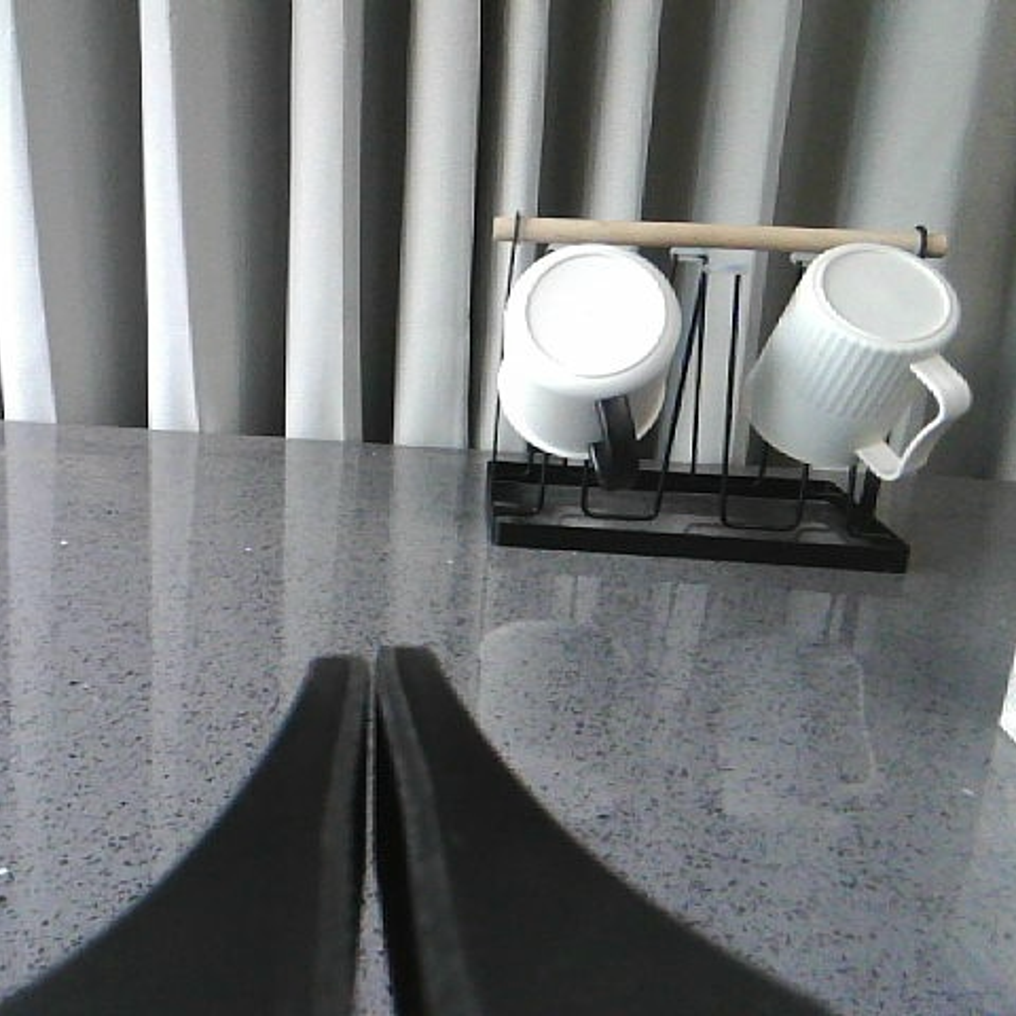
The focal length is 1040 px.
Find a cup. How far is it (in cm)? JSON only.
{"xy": [851, 358], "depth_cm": 51.4}
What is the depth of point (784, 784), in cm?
36.6
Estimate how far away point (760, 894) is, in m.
0.31
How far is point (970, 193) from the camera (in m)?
0.73
